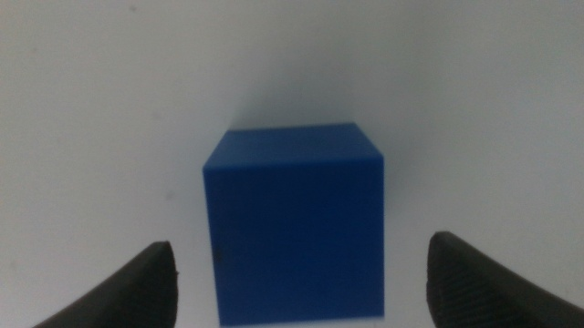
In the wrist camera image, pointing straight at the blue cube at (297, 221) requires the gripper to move up.
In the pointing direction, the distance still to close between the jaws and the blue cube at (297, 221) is 1.1 cm.
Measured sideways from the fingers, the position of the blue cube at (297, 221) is 0.2 cm left.
